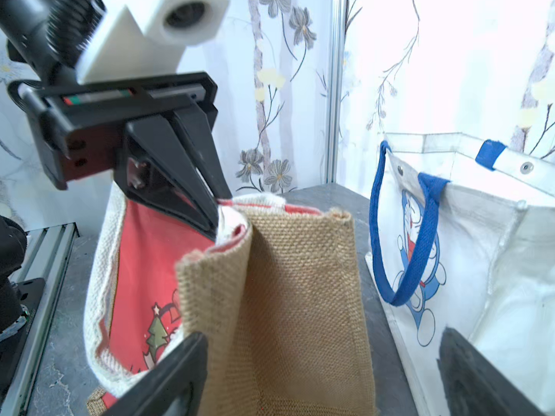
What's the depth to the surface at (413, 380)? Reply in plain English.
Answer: Close to 29.5cm.
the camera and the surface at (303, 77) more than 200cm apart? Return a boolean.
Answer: false
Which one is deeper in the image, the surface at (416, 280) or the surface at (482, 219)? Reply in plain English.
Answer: Probably the surface at (416, 280).
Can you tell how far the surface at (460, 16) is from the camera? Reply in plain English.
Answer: I'd estimate 48.6cm.
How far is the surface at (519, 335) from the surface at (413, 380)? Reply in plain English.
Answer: roughly 15.9cm
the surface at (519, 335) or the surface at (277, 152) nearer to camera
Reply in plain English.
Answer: The surface at (519, 335), it seems.
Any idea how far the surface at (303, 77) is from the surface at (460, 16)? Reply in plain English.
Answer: roughly 44.2cm
